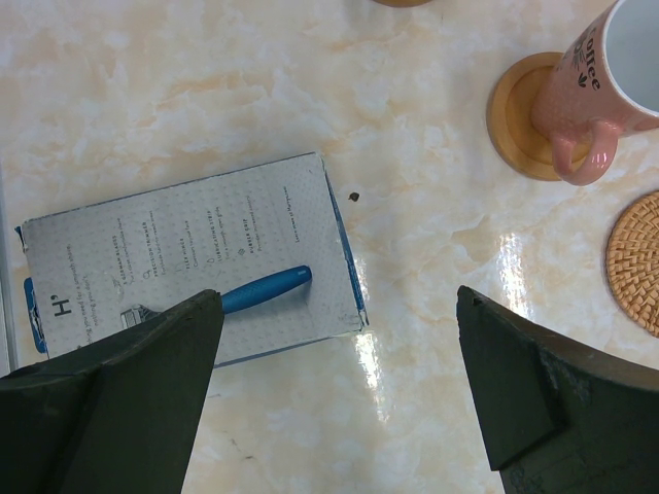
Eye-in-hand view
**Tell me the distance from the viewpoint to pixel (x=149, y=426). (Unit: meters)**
roughly 0.095 meters

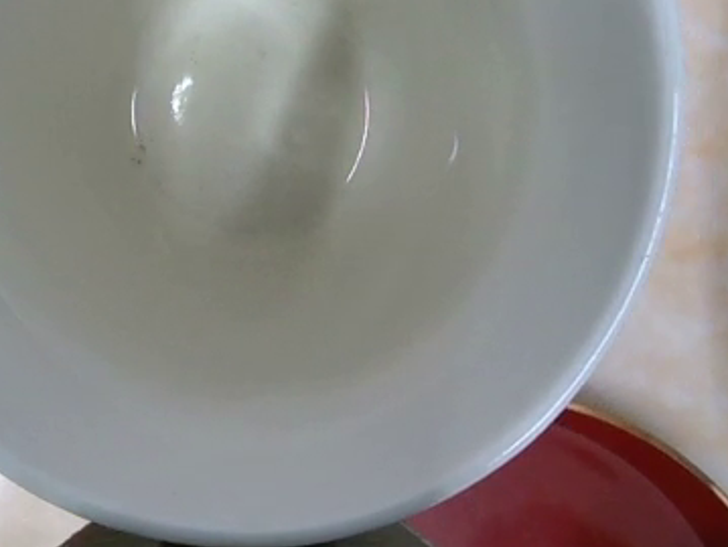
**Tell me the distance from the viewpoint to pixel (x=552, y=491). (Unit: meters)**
roughly 0.313 meters

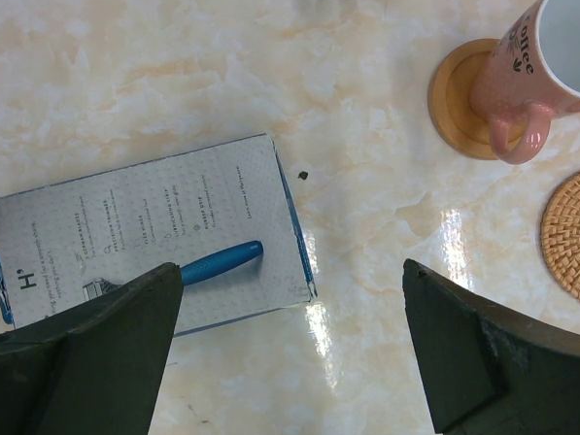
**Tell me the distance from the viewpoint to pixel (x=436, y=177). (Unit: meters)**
roughly 0.282 meters

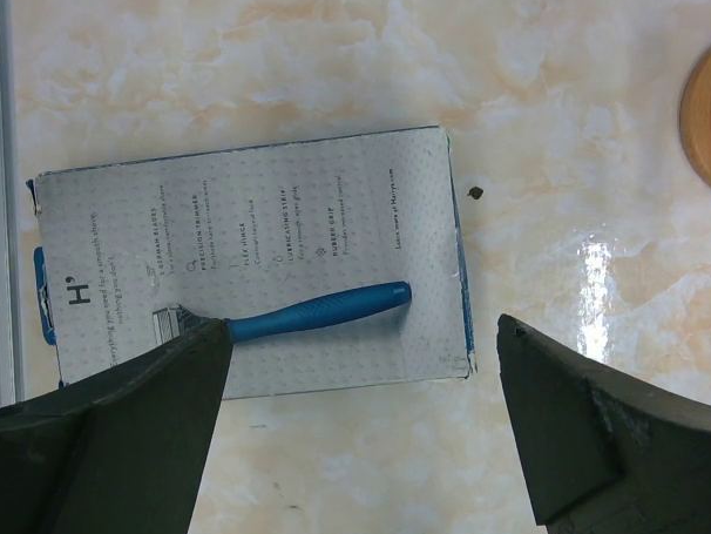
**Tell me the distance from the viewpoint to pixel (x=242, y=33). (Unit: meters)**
roughly 0.232 meters

